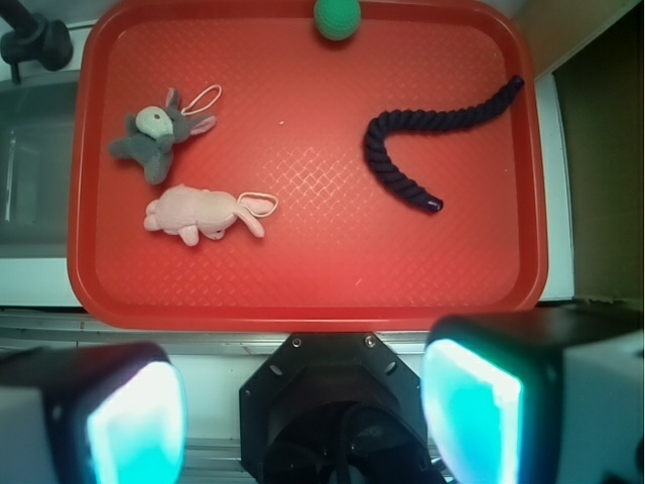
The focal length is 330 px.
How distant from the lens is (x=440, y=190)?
0.291 m

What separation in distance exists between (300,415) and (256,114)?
241 mm

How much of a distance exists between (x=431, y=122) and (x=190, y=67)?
0.220m

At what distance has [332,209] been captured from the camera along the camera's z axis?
287mm

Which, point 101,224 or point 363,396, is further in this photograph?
point 101,224

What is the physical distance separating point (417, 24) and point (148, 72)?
0.252 metres

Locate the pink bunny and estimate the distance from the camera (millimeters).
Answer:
(198, 213), 249 millimeters

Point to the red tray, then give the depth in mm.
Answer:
[524,152], 290 mm

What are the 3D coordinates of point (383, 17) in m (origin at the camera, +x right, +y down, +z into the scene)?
(0.072, -0.213, 0.297)

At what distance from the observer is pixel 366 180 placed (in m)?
0.290

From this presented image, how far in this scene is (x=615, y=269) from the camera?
0.257 metres

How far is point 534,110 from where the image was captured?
28.9 cm

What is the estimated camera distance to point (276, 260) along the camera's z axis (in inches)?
11.18

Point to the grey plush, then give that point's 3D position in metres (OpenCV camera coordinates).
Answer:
(152,136), at (-0.118, -0.085, 0.250)

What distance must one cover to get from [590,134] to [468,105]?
112 mm

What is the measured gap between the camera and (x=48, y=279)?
0.920 feet

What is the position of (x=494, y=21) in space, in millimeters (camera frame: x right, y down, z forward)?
(180, -215, 295)

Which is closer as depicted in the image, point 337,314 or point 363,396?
point 363,396

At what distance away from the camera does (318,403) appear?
0.679 feet
